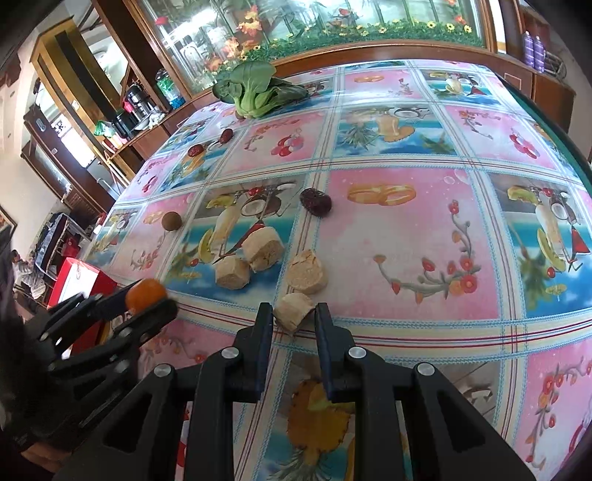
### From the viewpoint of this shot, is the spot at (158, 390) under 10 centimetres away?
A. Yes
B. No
A

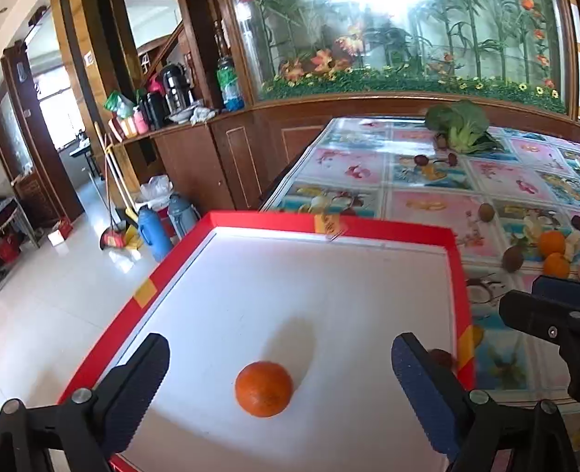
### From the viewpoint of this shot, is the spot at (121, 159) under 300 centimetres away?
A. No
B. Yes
B

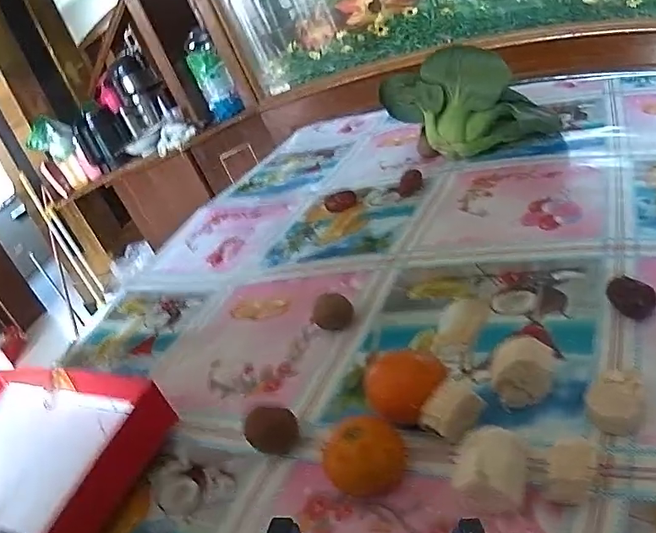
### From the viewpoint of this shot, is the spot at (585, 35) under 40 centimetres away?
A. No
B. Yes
A

